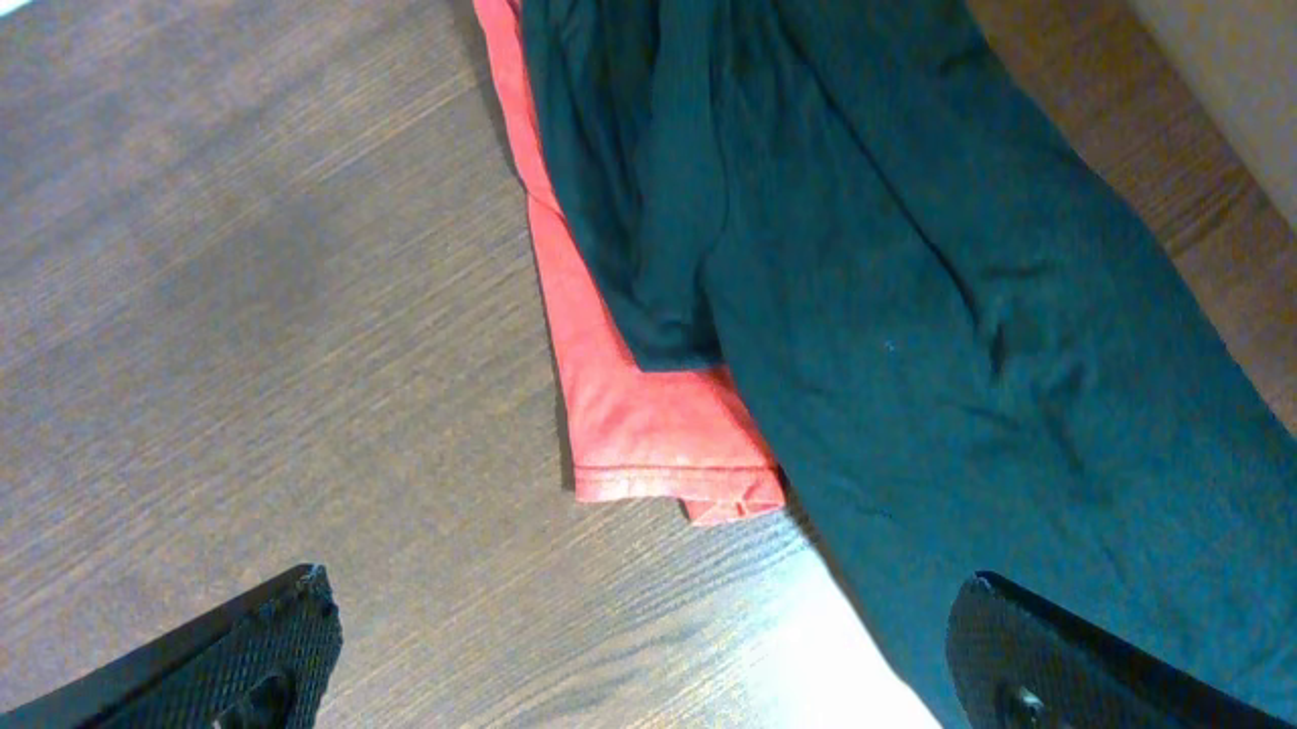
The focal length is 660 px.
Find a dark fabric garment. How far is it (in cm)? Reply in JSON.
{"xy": [848, 223], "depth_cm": 28.8}
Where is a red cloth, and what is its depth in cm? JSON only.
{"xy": [663, 438], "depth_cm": 29.9}
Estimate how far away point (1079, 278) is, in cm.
29.2
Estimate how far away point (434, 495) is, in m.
0.302
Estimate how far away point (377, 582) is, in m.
0.297
